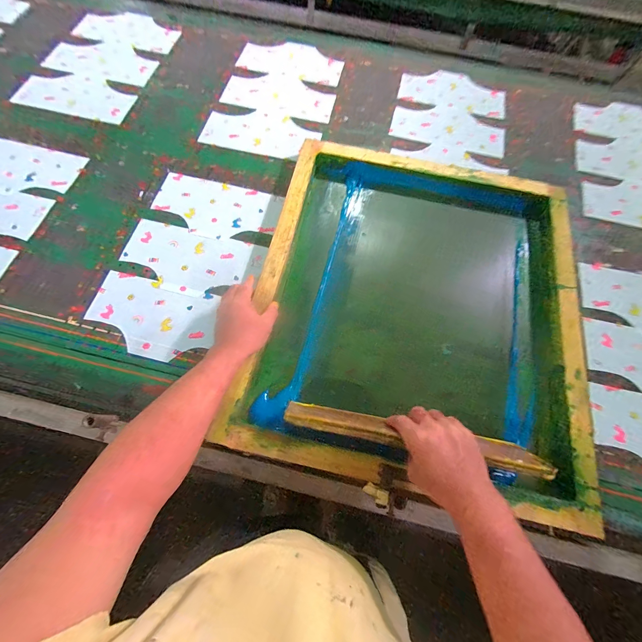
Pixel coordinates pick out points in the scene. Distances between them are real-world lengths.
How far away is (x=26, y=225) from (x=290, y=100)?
753 mm

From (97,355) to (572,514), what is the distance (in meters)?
0.868

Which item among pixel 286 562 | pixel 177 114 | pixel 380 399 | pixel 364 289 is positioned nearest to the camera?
pixel 286 562

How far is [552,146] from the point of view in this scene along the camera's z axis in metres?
0.847

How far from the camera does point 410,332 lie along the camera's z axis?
2.005ft

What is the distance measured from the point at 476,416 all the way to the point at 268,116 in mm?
921

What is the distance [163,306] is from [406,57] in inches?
42.46

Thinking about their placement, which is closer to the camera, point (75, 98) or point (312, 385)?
point (312, 385)

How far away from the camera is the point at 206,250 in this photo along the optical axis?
678 millimetres

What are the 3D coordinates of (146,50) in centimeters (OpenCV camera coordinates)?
(-55.2, -85.5, 94.9)

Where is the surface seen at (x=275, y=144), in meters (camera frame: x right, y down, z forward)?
(-0.123, -0.484, 0.823)

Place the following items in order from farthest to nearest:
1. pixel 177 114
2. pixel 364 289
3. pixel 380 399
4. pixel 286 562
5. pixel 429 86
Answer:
pixel 429 86
pixel 177 114
pixel 364 289
pixel 380 399
pixel 286 562

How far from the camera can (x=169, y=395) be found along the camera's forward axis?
0.418 m

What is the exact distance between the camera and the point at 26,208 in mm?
713

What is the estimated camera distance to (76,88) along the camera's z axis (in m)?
0.895

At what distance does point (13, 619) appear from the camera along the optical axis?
0.709ft

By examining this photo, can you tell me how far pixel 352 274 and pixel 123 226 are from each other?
0.548 meters

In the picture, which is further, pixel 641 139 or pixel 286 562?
pixel 641 139

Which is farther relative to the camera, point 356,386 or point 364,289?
point 364,289

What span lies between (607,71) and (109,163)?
1.682m

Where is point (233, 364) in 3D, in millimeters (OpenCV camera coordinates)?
(-141, 70, 487)

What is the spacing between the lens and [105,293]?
0.635 m

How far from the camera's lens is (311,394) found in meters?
0.553
